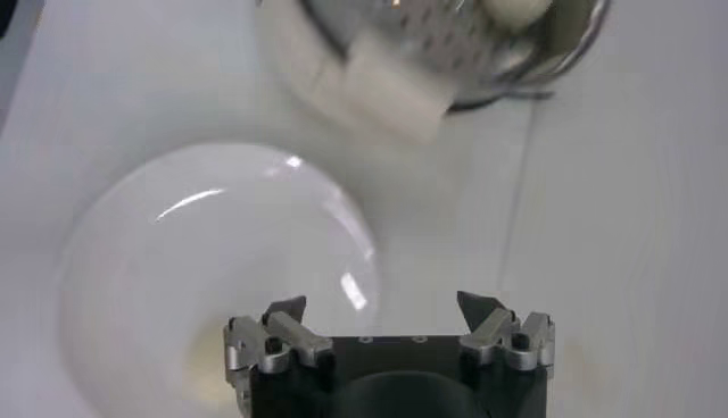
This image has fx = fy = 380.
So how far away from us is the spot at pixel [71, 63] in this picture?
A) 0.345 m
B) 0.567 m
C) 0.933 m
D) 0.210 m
A
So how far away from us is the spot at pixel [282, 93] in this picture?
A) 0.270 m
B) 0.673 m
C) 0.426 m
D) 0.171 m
C
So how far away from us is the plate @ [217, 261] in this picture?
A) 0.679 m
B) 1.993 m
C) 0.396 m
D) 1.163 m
C
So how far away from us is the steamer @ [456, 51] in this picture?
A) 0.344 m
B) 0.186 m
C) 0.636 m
A
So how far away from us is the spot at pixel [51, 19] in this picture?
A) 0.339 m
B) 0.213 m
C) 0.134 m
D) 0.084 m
A
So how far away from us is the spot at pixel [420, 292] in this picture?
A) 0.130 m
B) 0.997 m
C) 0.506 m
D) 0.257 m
C
